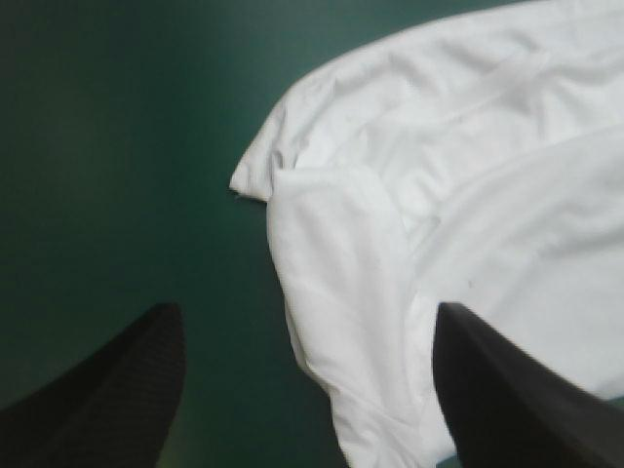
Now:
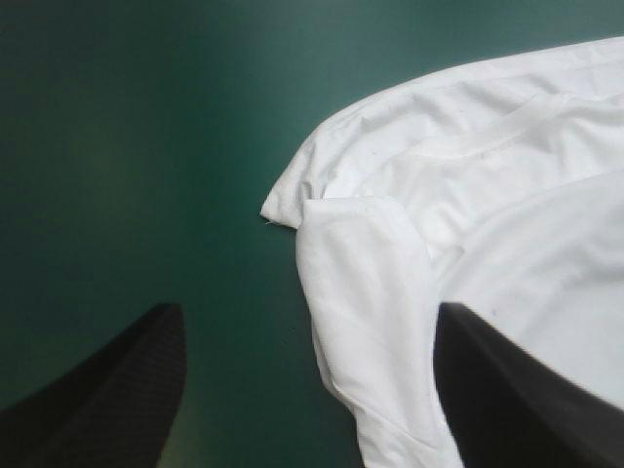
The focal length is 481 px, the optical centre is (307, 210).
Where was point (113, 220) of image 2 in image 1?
[68, 196]
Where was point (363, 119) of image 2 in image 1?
[336, 81]
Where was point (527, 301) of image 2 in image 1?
[504, 271]
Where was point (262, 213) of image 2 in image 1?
[231, 185]
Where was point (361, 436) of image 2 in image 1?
[336, 416]
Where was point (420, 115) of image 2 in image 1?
[396, 76]
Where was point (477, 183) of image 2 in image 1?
[454, 149]
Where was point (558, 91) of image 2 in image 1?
[539, 48]
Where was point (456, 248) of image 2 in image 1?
[432, 218]
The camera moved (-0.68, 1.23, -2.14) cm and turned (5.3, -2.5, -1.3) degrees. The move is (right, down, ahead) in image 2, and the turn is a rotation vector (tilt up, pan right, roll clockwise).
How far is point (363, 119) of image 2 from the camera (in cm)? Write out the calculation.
Same point in image 1: (336, 81)
Lens distortion: small
With the camera's turn undone = (336, 81) rotated by (-5.3, 2.5, 1.3) degrees = (359, 128)
Parallax in y = 128 - 119 = 9 px, too small to triangulate
Depth ≈ 43.5 cm
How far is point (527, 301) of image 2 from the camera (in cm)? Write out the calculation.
Same point in image 1: (504, 271)
Lens distortion: small
With the camera's turn undone = (504, 271) rotated by (-5.3, 2.5, 1.3) degrees = (531, 323)
Parallax in y = 323 - 301 = 22 px
Pixels from centre = 323 - 210 = 113 px
Depth = (focal length · move down - pixels from centre · move ahead) / parallax = (481 · 1.23 - 113 · (-2.14)) / 22 = (591.63 - (-241.82)) / 22 = 833.45 / 22 = 37.9 cm
